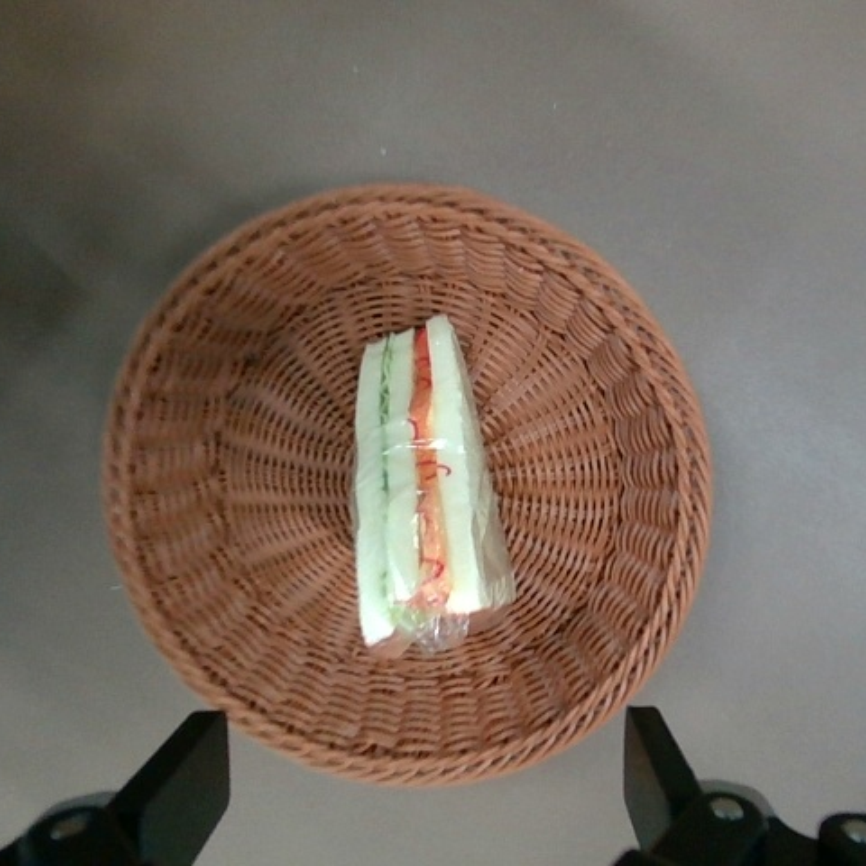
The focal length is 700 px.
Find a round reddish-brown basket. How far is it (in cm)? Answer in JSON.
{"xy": [228, 450], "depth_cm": 37.6}
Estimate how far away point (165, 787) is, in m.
0.111
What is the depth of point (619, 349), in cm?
32.6
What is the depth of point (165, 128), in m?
0.367
